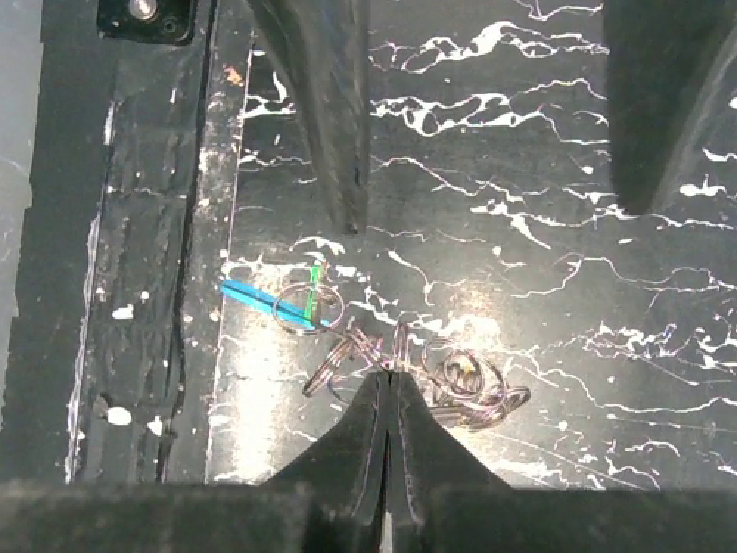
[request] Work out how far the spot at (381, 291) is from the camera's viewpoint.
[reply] 425 millimeters.
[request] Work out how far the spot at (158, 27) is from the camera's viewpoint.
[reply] 446 millimeters.
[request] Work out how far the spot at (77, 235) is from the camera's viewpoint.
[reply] 438 millimeters.
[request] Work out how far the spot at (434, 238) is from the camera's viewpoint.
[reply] 426 millimeters.
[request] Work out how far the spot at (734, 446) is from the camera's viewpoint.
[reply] 405 millimeters.
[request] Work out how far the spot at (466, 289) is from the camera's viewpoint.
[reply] 422 millimeters.
